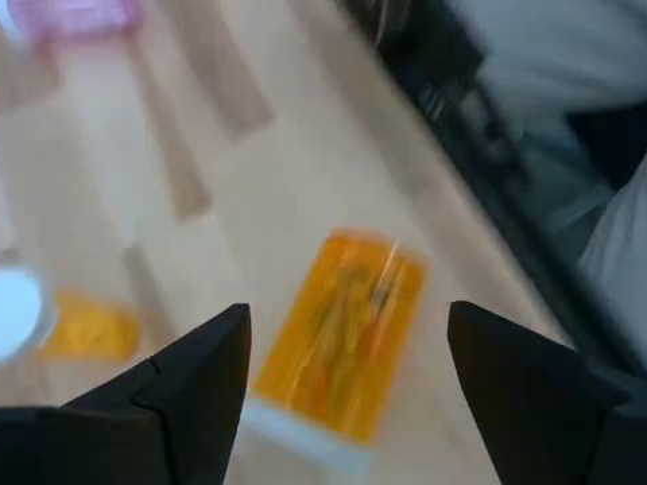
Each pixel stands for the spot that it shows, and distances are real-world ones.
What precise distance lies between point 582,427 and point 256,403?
0.403 ft

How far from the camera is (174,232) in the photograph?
0.187 m

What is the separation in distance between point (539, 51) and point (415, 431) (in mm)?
439

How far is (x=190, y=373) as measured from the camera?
68 mm

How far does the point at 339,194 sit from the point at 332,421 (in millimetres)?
91

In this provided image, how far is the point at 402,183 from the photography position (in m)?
0.187

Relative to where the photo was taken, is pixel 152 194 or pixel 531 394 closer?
pixel 531 394

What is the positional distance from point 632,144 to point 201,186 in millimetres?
502

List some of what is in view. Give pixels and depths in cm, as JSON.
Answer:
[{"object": "large orange medicine bottle", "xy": [339, 336], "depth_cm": 16.5}]

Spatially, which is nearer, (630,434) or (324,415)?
(630,434)

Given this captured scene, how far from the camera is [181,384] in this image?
0.211 feet

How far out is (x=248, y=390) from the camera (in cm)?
16.5

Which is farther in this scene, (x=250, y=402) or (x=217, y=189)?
(x=217, y=189)

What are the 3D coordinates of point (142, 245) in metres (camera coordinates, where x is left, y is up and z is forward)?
(0.079, -0.002, 0.186)

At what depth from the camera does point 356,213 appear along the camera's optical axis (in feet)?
0.605

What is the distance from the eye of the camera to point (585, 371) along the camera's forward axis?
2.73 inches

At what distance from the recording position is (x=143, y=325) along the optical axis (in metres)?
0.175

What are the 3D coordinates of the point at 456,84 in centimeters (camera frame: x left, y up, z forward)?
(-5.5, 6.5, 18.2)
